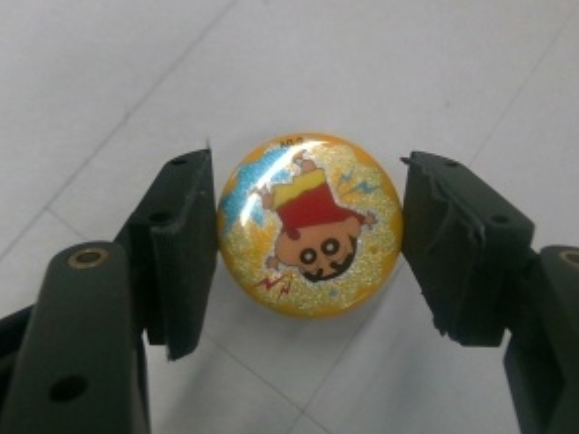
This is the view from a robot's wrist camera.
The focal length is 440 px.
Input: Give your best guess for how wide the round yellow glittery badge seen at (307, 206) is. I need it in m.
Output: 0.040 metres
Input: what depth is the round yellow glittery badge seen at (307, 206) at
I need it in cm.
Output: 9.3 centimetres
